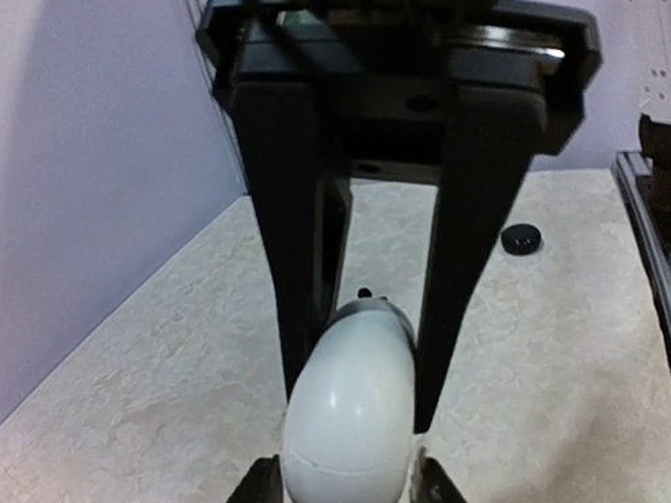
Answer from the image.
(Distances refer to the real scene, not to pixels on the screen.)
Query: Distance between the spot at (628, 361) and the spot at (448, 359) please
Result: 0.324 metres
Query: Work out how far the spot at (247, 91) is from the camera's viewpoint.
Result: 0.098 metres
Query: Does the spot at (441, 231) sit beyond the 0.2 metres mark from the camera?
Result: No
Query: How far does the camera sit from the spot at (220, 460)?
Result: 0.362 metres
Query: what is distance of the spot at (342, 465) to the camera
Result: 0.073 metres
